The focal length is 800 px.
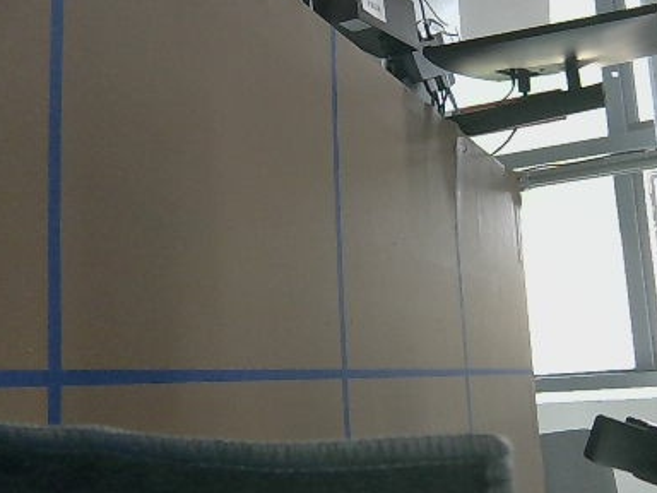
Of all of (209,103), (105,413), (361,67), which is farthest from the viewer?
(361,67)

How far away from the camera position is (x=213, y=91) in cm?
70.9

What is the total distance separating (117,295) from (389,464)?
45.0cm

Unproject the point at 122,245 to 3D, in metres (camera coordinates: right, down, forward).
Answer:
(-0.148, -0.001, 0.587)

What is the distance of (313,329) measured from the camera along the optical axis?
2.673 ft

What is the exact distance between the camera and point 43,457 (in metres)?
0.171

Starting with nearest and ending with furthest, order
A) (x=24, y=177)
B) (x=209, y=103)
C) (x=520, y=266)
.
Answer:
1. (x=24, y=177)
2. (x=209, y=103)
3. (x=520, y=266)

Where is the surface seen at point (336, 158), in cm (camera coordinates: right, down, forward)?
(0.9, -10.0, 90.8)

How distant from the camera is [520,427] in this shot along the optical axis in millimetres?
1435

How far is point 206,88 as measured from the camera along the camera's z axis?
70.2 cm

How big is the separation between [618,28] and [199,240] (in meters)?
0.695

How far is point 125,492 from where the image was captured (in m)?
0.167

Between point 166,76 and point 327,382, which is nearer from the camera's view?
point 166,76

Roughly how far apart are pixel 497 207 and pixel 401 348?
559 mm

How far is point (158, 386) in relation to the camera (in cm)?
60.2

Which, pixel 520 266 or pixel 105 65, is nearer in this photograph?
pixel 105 65

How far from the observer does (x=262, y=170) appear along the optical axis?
2.512 ft

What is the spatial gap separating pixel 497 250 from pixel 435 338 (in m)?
0.387

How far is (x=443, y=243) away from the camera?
3.916 feet

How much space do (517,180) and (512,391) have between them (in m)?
0.459

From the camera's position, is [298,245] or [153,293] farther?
[298,245]

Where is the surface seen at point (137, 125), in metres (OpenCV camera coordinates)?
(-0.144, -0.091, 0.618)

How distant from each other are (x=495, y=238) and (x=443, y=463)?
131.7 cm
